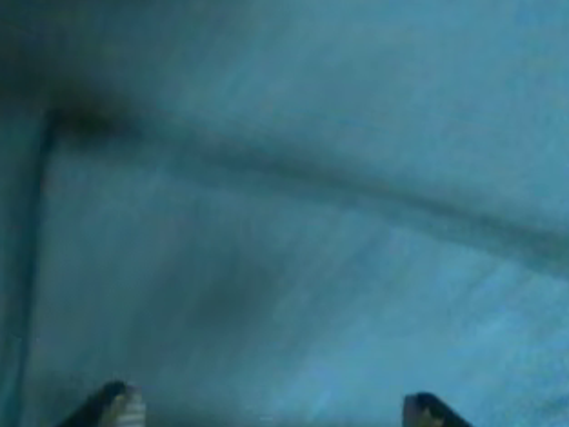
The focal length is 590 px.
[INFO] the spot at <137, 169> depth value: 5.8 inches
[INFO] the spot at <117, 337> range from camera: 6.5 inches
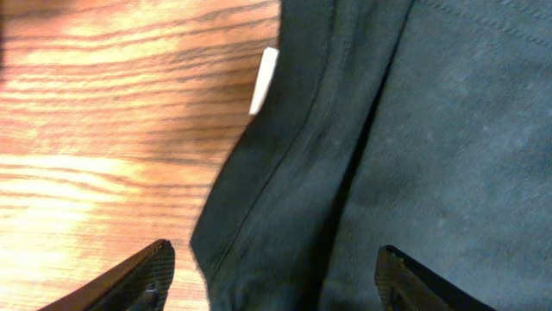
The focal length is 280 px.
[INFO] the spot at <144, 51> depth value: 4.5 inches
[INFO] the spot at <330, 255> range from camera: 5.2 inches
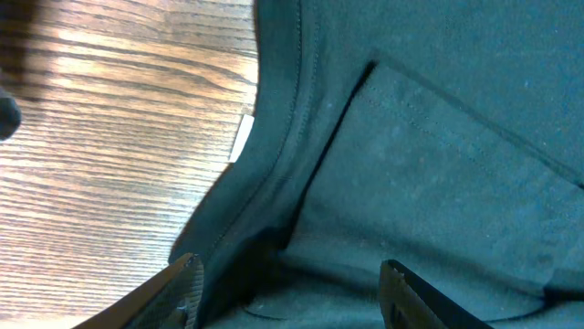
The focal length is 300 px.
[INFO] the spot at <120, 231> depth value: 6.5 inches
[INFO] the spot at <401, 21> range from camera: 5.8 inches
